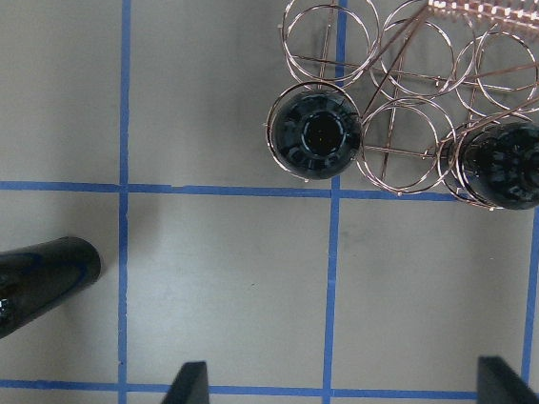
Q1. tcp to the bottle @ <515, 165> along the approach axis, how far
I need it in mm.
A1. 181

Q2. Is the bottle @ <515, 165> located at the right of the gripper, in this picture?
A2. yes

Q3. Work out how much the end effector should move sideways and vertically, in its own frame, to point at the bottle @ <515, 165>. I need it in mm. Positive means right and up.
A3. [146, 73]

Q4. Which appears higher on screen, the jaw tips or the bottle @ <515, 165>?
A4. the bottle @ <515, 165>

